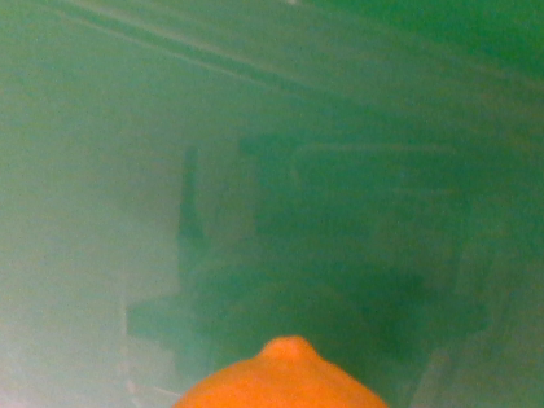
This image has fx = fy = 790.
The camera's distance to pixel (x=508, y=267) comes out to 19.1cm.
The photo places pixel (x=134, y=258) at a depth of 19.5cm.
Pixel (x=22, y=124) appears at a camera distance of 19.4cm.
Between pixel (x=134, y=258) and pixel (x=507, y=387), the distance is 9.6cm.
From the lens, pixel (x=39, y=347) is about 19.7cm away.
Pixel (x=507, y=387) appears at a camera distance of 19.3cm.
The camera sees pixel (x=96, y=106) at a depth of 19.3cm.
